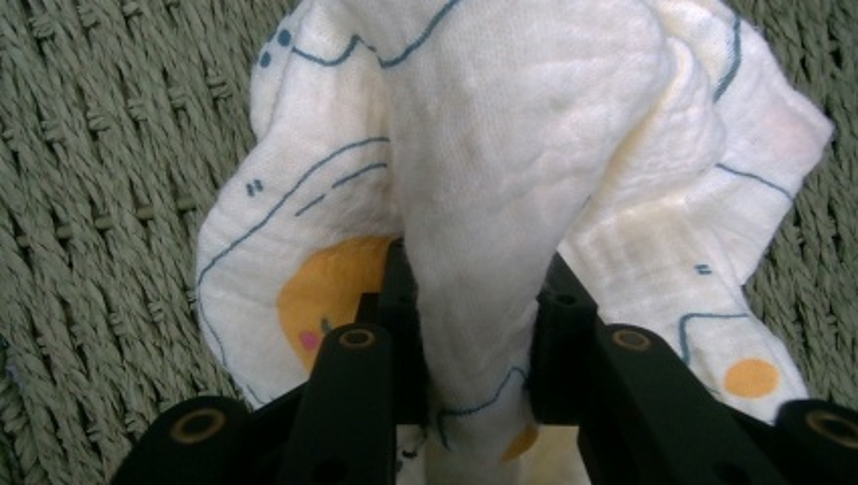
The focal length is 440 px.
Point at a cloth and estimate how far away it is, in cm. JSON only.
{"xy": [508, 130], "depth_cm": 6.9}
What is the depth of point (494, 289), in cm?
7.4
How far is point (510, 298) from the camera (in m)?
0.075
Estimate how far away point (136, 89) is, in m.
0.110
